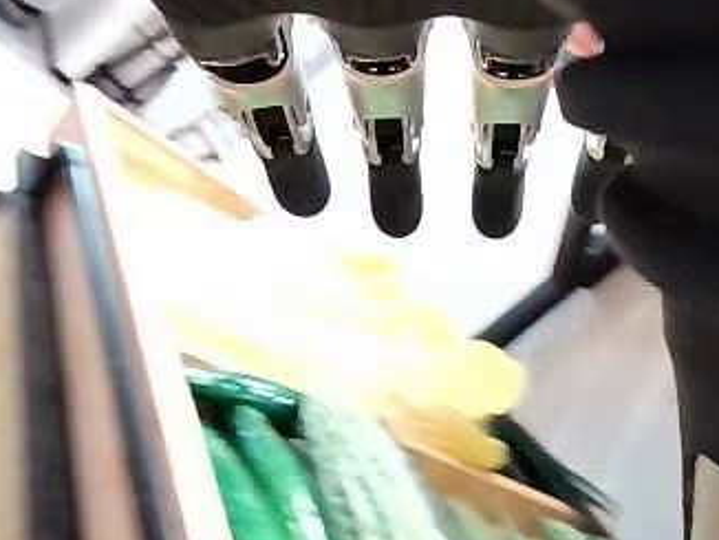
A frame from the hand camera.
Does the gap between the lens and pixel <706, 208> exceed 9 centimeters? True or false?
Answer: false
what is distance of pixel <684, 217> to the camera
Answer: That's 5.9 centimeters.
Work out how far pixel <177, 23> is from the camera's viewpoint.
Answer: Estimated at 10.7 centimeters.
